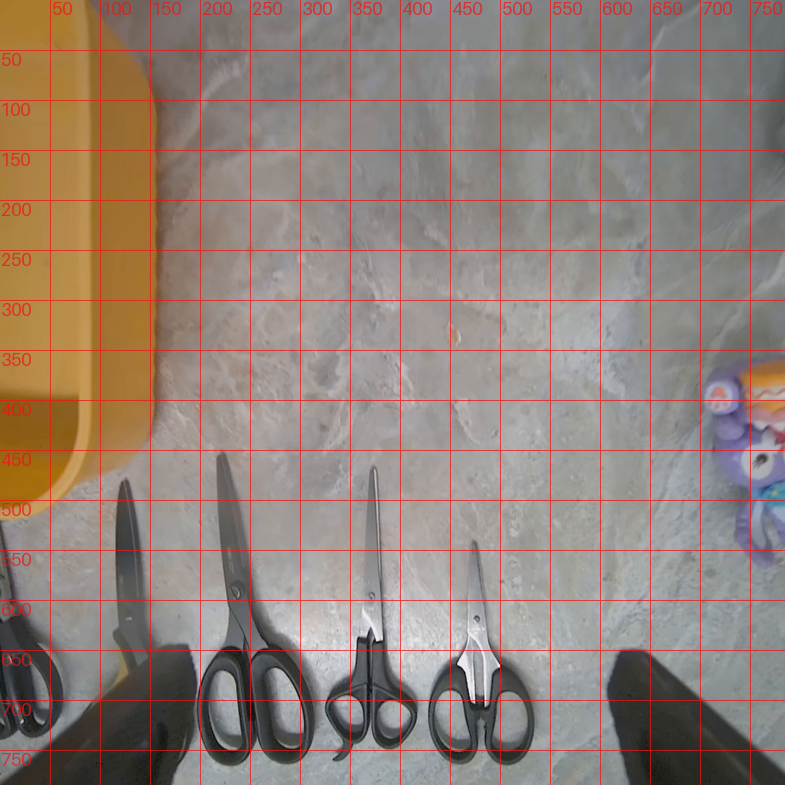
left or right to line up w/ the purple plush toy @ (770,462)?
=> Going by the photo, right.
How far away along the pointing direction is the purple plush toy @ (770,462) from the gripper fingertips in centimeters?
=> Estimated 10.9 centimeters.
